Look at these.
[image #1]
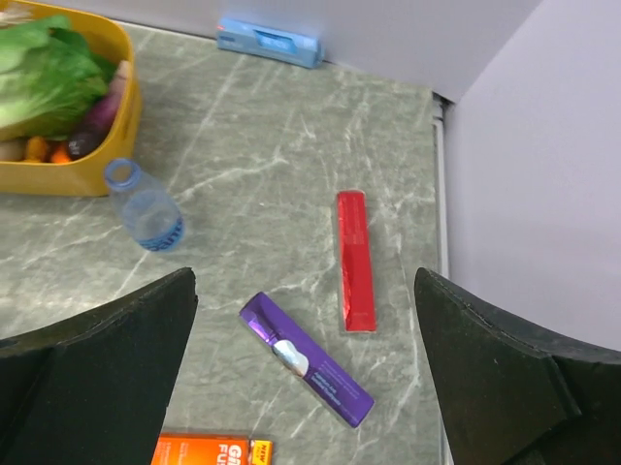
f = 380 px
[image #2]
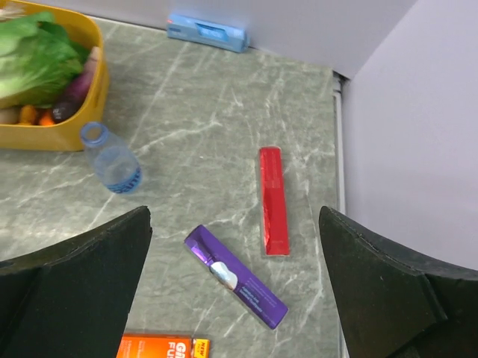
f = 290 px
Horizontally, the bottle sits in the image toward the left.
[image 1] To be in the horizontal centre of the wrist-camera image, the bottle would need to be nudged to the right.
